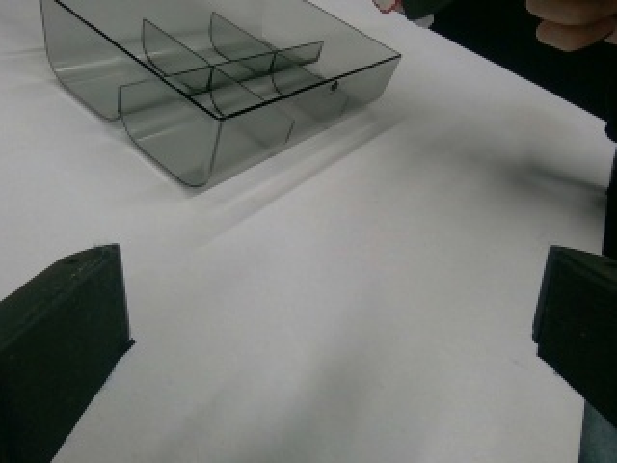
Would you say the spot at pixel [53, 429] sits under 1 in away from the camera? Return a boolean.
false
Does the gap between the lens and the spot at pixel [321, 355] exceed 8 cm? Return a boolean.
true
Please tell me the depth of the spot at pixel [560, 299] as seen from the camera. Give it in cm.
Along the camera's viewing axis, the spot at pixel [560, 299] is 8.2 cm out.
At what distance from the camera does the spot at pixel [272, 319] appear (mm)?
The spot at pixel [272, 319] appears at a camera distance of 166 mm.
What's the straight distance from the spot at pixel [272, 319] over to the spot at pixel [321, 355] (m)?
In the real scene, the spot at pixel [272, 319] and the spot at pixel [321, 355] are separated by 0.023 m, point to point.
